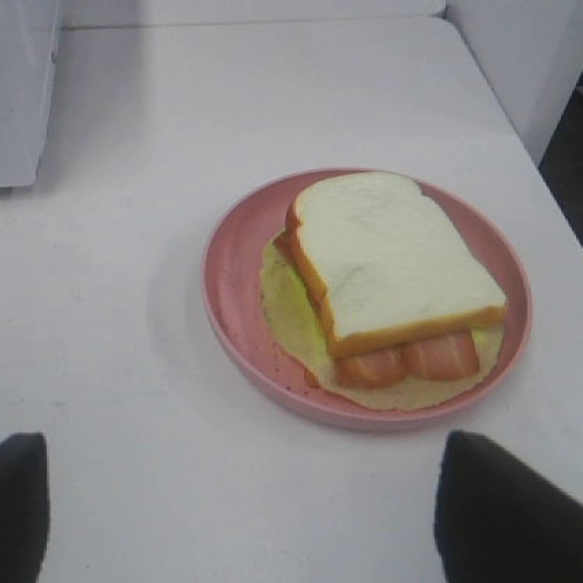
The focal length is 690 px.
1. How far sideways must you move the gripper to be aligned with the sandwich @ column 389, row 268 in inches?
Right by 3.7 inches
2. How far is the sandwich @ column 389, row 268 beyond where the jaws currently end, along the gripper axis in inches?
11.5 inches
